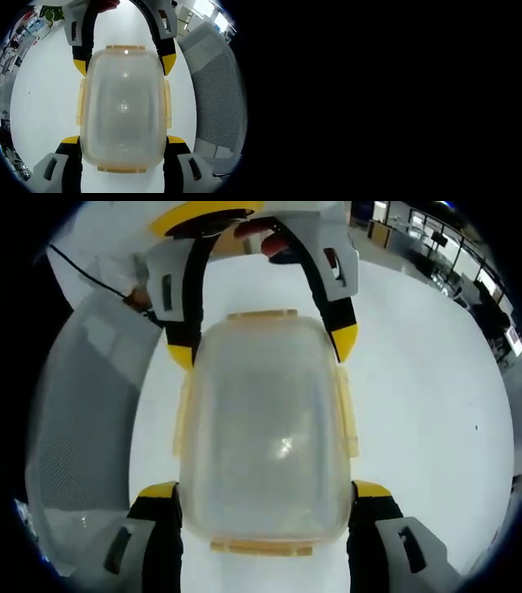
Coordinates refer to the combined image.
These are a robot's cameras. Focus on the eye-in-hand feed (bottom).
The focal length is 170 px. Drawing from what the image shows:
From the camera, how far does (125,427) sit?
20.2 centimetres

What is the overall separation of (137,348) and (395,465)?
0.402 meters

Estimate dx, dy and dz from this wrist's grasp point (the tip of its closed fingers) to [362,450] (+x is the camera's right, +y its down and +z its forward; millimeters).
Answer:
(91, -5, 29)

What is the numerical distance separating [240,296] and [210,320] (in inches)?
2.79

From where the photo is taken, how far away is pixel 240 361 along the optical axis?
16.6cm

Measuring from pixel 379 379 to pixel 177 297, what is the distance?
229 millimetres

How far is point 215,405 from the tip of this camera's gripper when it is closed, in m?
0.081

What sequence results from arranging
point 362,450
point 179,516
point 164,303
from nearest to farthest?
point 179,516 < point 164,303 < point 362,450

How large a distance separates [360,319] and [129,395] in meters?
0.386

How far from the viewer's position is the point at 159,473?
167mm

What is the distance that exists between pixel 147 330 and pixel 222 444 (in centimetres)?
25.1

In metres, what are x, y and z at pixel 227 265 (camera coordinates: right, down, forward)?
(-0.090, -0.342, 0.327)

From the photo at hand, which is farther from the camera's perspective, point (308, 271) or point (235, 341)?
point (235, 341)

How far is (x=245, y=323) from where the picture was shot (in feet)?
0.551

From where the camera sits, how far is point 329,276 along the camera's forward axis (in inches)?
3.09

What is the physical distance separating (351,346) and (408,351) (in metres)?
0.179

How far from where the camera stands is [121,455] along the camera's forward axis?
0.186m

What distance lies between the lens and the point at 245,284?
278 millimetres

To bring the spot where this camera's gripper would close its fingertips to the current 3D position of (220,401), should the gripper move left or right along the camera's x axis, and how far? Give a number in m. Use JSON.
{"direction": "left", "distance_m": 0.052}

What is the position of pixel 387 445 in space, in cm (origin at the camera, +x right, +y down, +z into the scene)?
(13.8, 4.8, 15.4)

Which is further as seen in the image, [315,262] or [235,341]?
[235,341]

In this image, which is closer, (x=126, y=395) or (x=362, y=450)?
(x=362, y=450)

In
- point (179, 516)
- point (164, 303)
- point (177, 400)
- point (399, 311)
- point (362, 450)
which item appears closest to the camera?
point (179, 516)

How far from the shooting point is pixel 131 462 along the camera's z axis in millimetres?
174

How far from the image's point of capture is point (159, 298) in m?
0.088

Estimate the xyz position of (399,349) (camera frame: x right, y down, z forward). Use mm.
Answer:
(208, -82, 197)

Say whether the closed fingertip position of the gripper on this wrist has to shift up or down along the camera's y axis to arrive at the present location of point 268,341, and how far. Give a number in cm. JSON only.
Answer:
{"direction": "up", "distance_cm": 11.6}
